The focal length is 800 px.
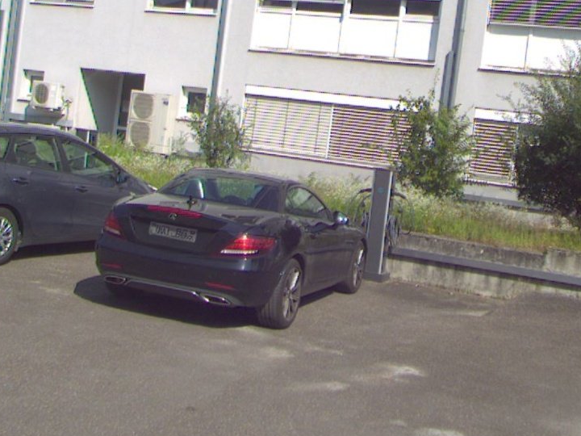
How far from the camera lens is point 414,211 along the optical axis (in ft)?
36.6

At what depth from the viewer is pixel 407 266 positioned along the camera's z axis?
11.0 m

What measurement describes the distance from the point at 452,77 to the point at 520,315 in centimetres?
809

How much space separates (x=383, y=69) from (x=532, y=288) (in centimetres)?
756

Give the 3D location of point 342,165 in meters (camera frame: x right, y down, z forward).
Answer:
(1.14, -1.09, 17.14)

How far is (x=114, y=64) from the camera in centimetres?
1935

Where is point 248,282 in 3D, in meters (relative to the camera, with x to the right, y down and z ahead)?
(-0.34, 0.51, 6.66)

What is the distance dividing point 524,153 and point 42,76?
1344cm

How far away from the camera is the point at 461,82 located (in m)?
16.1

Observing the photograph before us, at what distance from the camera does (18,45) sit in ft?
66.7

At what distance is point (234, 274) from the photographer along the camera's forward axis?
6.66 m

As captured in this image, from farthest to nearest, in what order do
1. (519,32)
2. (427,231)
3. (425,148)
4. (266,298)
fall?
(519,32) > (425,148) > (427,231) > (266,298)

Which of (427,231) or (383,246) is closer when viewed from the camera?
(383,246)

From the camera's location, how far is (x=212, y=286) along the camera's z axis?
672 cm

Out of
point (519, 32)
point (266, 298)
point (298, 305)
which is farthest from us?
point (519, 32)

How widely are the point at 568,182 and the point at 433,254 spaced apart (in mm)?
2391

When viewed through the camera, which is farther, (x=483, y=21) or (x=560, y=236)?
(x=483, y=21)

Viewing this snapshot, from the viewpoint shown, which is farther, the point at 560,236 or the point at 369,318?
the point at 560,236

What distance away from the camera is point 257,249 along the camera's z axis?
676 centimetres

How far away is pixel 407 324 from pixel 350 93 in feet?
31.1

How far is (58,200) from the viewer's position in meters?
9.24

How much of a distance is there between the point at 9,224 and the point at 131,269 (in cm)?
228

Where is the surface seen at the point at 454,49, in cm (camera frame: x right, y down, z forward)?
(341, -335, 1613)
